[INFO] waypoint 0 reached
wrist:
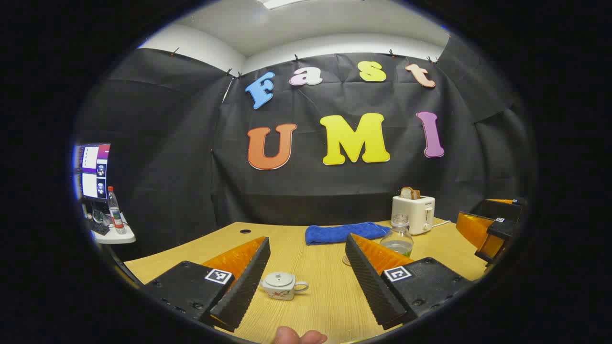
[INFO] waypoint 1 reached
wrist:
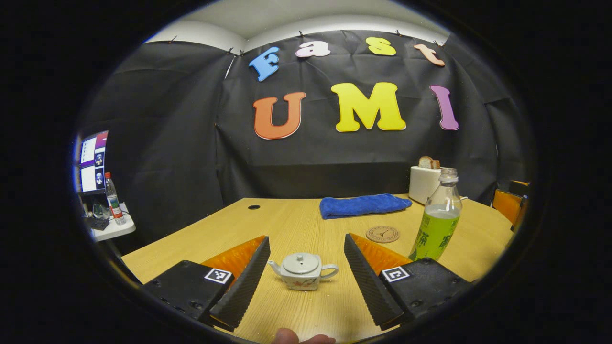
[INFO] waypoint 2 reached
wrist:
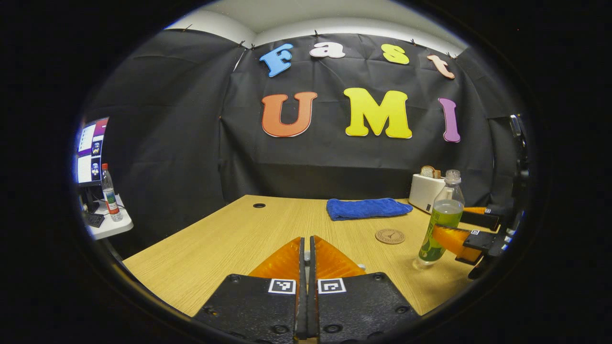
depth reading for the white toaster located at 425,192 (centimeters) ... 47.0
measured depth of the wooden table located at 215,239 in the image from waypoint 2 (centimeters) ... 31.1
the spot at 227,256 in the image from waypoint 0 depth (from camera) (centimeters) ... 9.2
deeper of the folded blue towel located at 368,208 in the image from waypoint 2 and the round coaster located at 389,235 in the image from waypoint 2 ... folded blue towel
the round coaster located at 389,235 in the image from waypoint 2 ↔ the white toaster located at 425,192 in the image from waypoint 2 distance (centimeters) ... 30.3
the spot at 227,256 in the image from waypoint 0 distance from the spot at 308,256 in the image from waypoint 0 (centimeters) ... 38.9
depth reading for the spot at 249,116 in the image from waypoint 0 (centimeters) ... 94.3
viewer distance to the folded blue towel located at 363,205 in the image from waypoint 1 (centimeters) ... 49.0
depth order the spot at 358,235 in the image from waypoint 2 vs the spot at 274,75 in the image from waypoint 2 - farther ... spot at 274,75 in the image from waypoint 2
